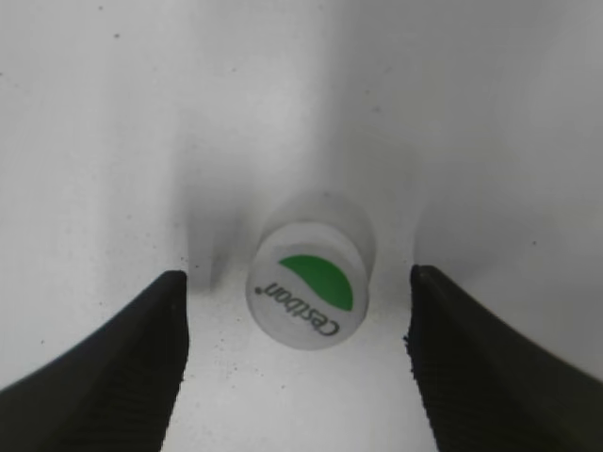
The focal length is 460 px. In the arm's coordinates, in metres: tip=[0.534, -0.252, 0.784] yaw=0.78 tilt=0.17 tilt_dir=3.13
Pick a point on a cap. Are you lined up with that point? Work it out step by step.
Cap: pixel (307, 282)
Where the gripper would land: (299, 305)
Error right in the image ≈ 0.003 m
Error up in the image ≈ 0.011 m
Image right, in the arm's axes = (cos(yaw), sin(yaw)) = (cos(0.78), sin(0.78)) = (0.711, 0.703)
Image up, in the arm's axes = (-sin(yaw), cos(yaw)) = (-0.703, 0.711)
Move = error right · image right + error up · image up = 0.003 · (0.711, 0.703) + 0.011 · (-0.703, 0.711) = (-0.006, 0.010) m
New position = tip + move = (0.534, -0.252) + (-0.006, 0.010) = (0.528, -0.242) m
Length of the move = √((-0.006)² + 0.010²) = 0.012 m
Lined up (within 0.02 m)? 0.012 < 0.02, so yes
